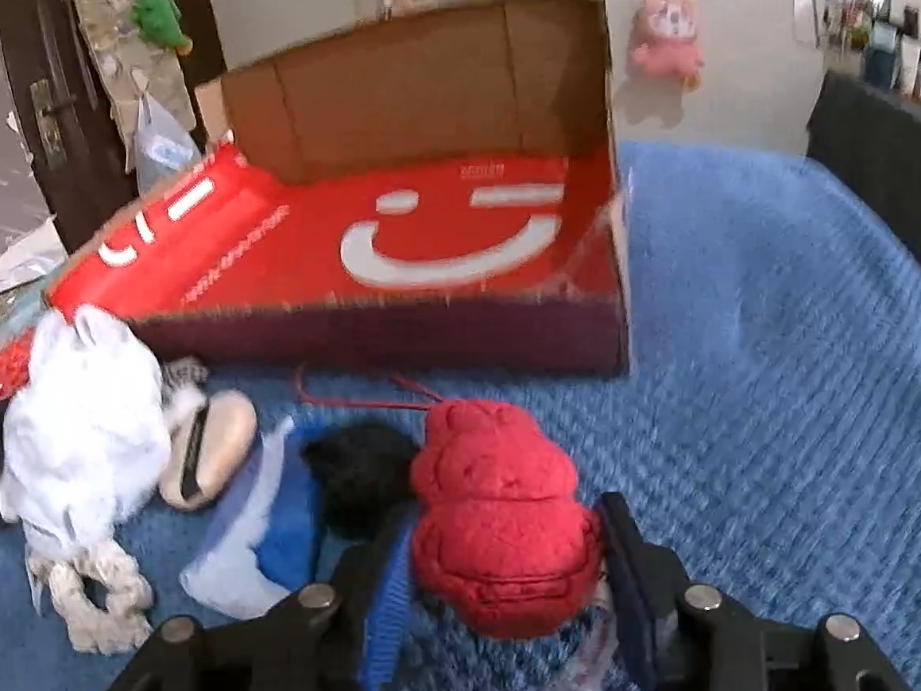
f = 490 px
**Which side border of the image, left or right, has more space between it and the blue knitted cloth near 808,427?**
left

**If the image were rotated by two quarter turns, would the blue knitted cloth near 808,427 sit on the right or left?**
left

